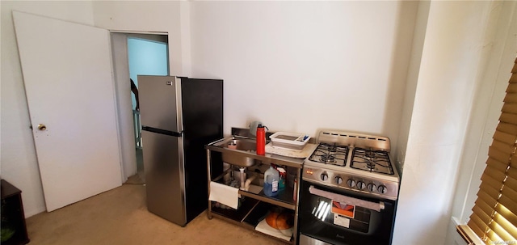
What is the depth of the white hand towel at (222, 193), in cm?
196.6
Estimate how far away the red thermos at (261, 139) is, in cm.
176.6
